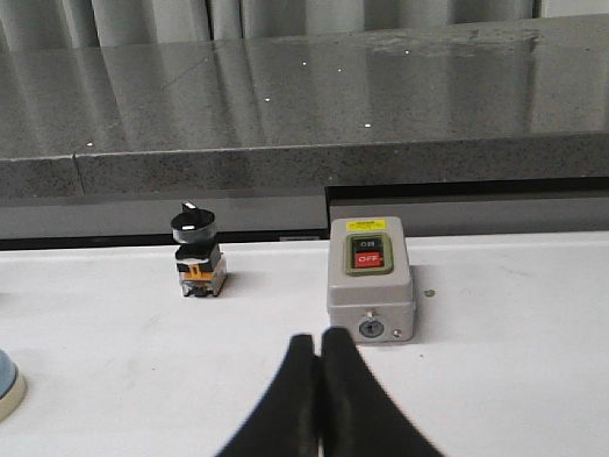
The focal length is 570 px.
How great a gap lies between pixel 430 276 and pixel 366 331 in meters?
0.103

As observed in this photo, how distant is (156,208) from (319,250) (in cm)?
16.0

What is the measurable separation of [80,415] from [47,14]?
96.3cm

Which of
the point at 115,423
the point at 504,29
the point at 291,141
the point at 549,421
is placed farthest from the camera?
the point at 504,29

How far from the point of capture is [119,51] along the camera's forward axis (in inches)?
39.07

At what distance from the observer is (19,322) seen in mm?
459

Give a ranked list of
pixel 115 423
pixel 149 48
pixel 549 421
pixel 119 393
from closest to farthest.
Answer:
pixel 549 421 < pixel 115 423 < pixel 119 393 < pixel 149 48

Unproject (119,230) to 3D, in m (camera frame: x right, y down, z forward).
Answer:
(-0.180, 0.002, 0.563)

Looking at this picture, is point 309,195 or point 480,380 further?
point 309,195

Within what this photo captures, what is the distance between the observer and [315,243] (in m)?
0.532

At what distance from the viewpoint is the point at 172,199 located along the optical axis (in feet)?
1.760

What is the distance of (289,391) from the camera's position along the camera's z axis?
88mm

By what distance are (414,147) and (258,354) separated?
0.213 metres

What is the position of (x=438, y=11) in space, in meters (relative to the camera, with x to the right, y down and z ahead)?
(0.240, -0.388, 1.018)

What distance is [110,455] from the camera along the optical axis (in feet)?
1.093

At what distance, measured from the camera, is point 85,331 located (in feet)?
1.447

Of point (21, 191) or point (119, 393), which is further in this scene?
point (21, 191)

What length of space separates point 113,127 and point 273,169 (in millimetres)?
192

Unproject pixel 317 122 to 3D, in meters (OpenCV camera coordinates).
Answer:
(0.013, -0.101, 0.547)

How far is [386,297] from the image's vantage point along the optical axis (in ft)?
1.237

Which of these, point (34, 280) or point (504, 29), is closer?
point (34, 280)

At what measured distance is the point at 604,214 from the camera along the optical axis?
50.4 centimetres

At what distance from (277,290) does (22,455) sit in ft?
0.681
